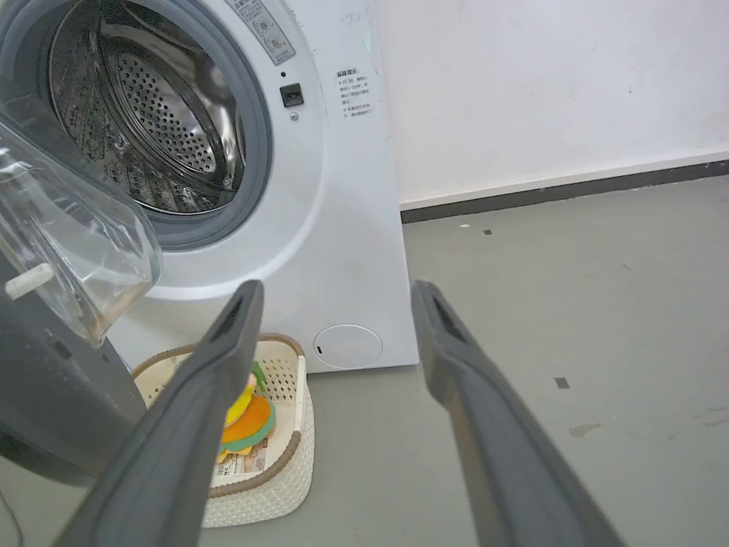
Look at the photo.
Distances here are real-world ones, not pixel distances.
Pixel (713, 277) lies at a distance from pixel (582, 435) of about 444 millimeters.
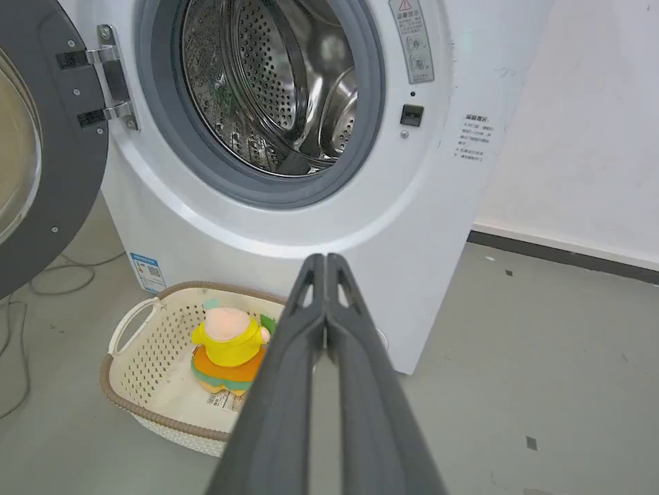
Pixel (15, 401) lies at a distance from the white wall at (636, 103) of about 1319 millimeters.
